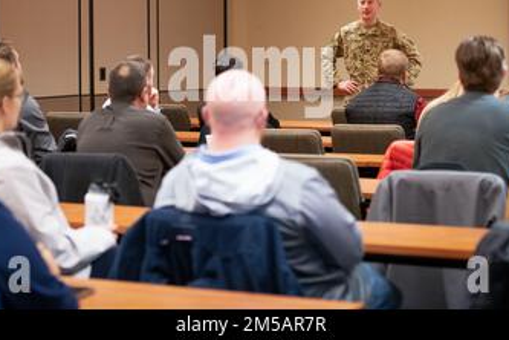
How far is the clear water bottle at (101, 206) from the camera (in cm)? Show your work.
Edges: (99, 183), (99, 226)
True size ≈ 14.1 cm
Apparent size = 226 - 183 = 43 px
Focal length ≈ 1040 px
Depth = focal length * true size / apparent size = 1040 * 14.1 / 43 = 341.0 cm
